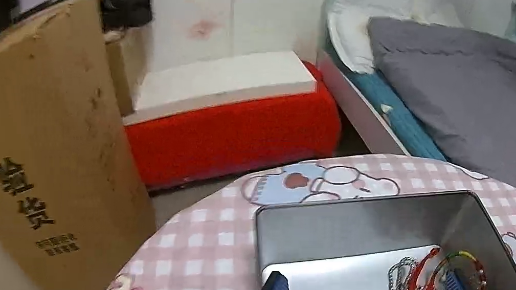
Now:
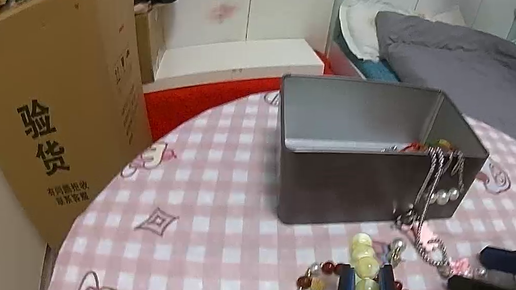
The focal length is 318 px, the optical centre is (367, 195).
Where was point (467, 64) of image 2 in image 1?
[467, 71]
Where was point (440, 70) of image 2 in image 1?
[440, 82]
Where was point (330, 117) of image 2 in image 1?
[327, 240]
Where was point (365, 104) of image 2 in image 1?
[372, 221]
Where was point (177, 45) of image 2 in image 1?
[158, 68]
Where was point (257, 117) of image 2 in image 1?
[235, 227]
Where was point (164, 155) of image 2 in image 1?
out of view
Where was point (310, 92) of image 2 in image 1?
[297, 221]
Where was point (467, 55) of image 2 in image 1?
[466, 60]
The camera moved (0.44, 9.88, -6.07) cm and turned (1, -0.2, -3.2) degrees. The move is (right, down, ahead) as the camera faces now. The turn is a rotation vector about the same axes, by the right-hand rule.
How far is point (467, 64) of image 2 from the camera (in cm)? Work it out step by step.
Same point in image 1: (467, 71)
Lens distortion: too large to triangulate
Estimated depth: about 111.2 cm
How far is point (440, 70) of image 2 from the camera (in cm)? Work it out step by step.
Same point in image 1: (440, 82)
Lens distortion: too large to triangulate
Estimated depth: about 100.7 cm
